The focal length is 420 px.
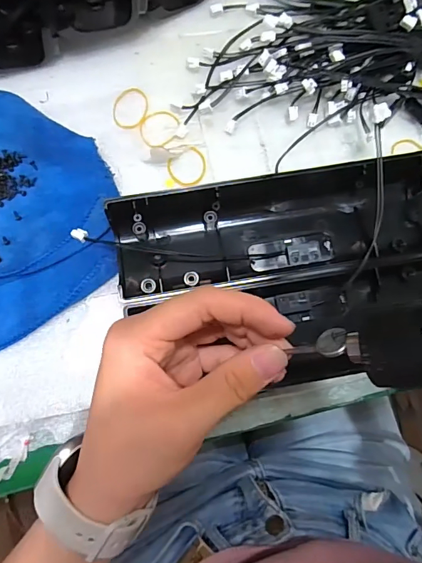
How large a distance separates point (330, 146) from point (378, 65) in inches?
2.77

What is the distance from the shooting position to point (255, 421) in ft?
0.97

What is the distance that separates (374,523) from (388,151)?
34.4cm

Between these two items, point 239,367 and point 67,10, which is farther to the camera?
point 67,10

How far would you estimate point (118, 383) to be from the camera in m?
0.19

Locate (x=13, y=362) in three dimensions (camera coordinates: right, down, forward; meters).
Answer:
(-0.135, 0.056, 0.288)

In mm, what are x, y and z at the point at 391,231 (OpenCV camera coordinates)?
(135, -37, 314)

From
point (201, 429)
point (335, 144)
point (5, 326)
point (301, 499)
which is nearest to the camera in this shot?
point (201, 429)

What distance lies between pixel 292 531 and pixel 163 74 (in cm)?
39.6

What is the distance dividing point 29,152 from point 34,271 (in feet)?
0.29

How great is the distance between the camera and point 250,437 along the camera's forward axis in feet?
1.78

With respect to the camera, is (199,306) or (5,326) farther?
(5,326)

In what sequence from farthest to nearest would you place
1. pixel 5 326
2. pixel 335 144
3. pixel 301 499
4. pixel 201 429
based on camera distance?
pixel 301 499 > pixel 335 144 > pixel 5 326 > pixel 201 429

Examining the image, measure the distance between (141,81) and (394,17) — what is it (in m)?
0.20

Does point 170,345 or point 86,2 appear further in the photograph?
point 86,2

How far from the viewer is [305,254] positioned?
0.30 metres

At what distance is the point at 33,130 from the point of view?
0.30 m

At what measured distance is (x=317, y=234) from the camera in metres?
0.31

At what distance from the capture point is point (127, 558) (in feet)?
1.44

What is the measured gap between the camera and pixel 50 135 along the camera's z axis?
295 millimetres

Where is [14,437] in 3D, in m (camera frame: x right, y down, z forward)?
(-0.132, 0.105, 0.284)

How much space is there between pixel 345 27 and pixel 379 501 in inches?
16.54

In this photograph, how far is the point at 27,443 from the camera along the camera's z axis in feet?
0.94
